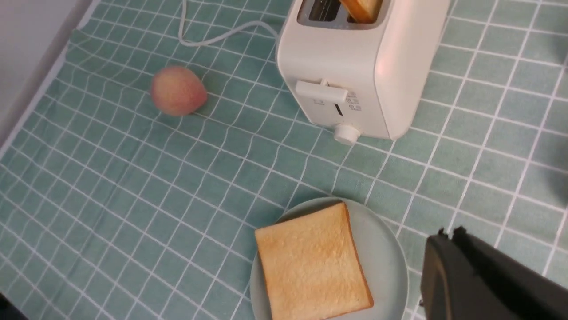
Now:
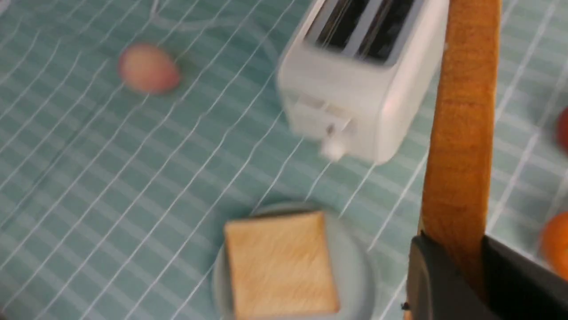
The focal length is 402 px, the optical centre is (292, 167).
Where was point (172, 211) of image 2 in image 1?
[212, 227]
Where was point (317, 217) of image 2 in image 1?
[340, 207]
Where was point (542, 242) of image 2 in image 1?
out of view
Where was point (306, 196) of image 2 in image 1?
[330, 192]
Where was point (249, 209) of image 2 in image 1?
[280, 215]
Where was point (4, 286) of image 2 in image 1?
out of view
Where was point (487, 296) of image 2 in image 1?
on the gripper
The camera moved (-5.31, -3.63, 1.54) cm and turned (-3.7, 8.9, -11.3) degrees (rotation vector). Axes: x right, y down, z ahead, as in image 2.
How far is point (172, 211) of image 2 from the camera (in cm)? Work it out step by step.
In image 1: (212, 227)
Lens distortion: small
Without the rotation = (212, 227) rotated by (3.7, -8.9, 11.3) degrees = (137, 179)
Shift in x = 137 - 172 = -35 px
Pixels from centre = 137 - 292 = -155 px
Depth = (focal length * move right - pixels from centre * move ahead) / shift = (402 * (-5.31) - (-155) * 1.54) / (-35) = (-2134.62 - (-238.7)) / (-35) = -1895.92 / (-35) = 54.2 cm
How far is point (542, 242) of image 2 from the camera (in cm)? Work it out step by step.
In image 1: out of view, so can't triangulate
Estimated depth: about 43.9 cm
